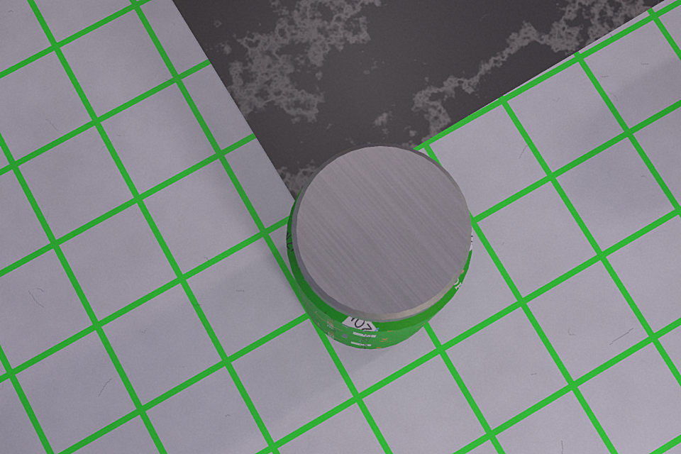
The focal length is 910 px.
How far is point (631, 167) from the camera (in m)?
0.500
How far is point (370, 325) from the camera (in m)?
0.362
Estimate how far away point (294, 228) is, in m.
0.352
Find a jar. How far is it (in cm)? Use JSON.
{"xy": [378, 243], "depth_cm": 35.1}
